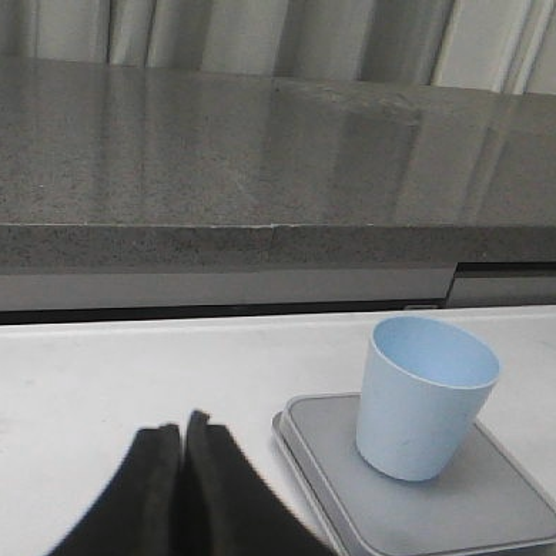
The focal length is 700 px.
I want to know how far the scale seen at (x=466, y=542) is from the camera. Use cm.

The depth is 40.2 centimetres.

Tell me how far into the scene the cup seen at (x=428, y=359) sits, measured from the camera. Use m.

I'd estimate 0.452 metres.

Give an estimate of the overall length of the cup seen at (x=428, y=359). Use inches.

About 4.0 inches, I think.

